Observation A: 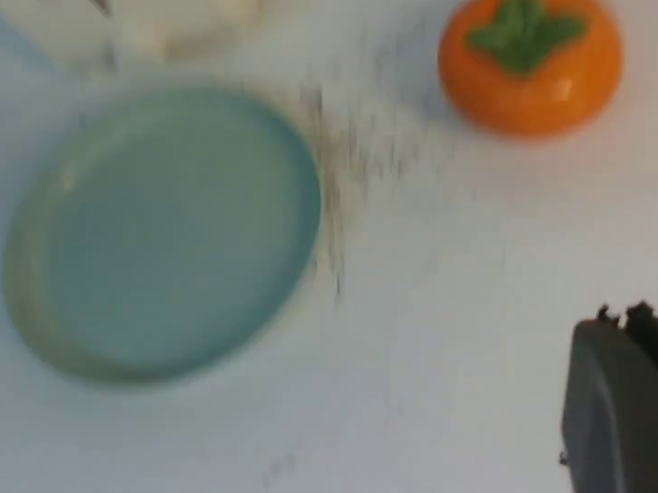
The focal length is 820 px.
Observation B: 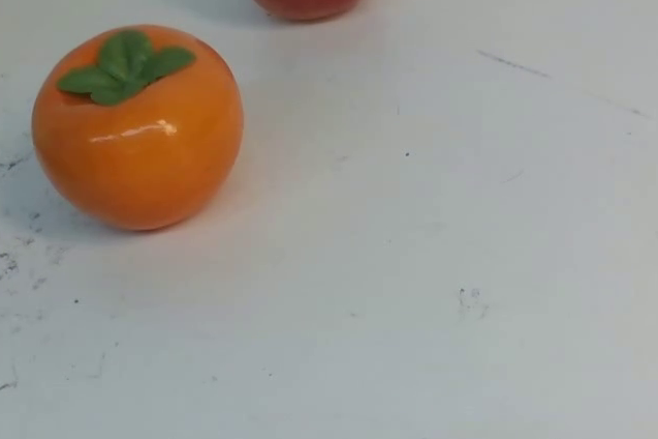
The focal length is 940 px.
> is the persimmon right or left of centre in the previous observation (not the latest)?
Right
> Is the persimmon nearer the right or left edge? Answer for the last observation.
Left
